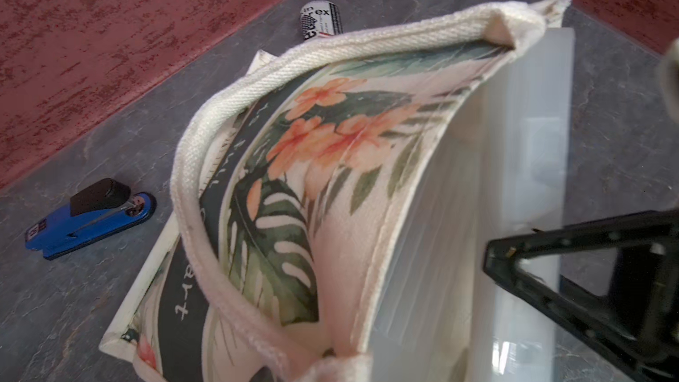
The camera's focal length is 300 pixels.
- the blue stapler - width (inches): 2.5
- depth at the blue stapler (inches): 14.4
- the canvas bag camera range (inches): 5.2
